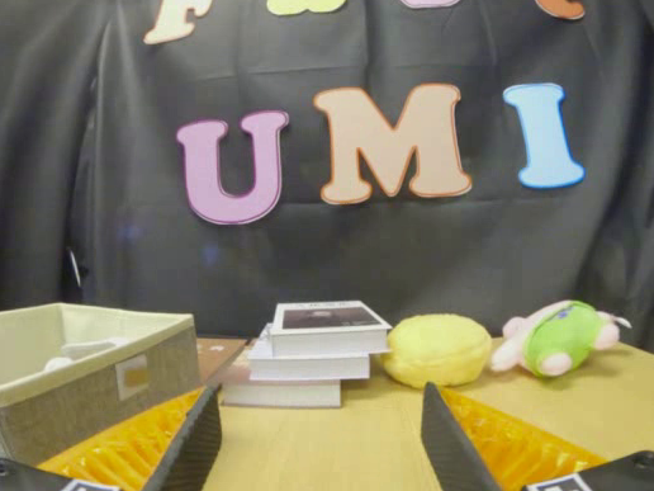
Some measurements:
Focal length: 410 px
(1) If I'm looking through this camera, how far away is the yellow round cushion near (440, 350)?
Solution: It's 54.4 cm away.
(2) If I'm looking through this camera, how far away is the grey fabric storage box near (41, 386)?
Solution: It's 17.6 cm away.
(3) If I'm looking through this camera, how far away is the surface at (455, 336)?
Solution: It's 55.9 cm away.
